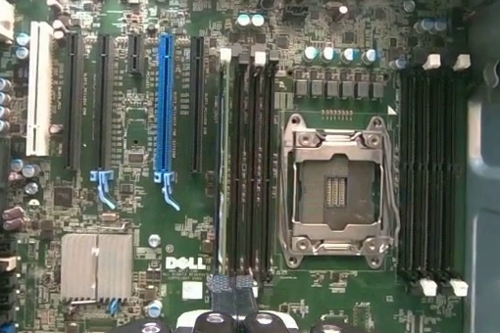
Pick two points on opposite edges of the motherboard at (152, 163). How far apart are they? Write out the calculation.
Actual span ≈ 26.9 cm
Edge pixels: (11, 165), (414, 162)
Span in the image = √((414 - 11)² + (165 - 162)²) = 403 px
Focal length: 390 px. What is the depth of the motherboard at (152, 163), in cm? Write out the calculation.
Distance = focal length · actual span / span in the image = 390 · 26.9 / 403 = 26.0 cm
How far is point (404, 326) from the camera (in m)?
0.263
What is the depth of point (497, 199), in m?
0.240
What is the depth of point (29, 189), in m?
0.257
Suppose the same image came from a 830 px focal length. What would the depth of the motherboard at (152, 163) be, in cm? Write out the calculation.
Distance = focal length · actual span / span in the image = 830 · 26.9 / 403 = 55.4 cm
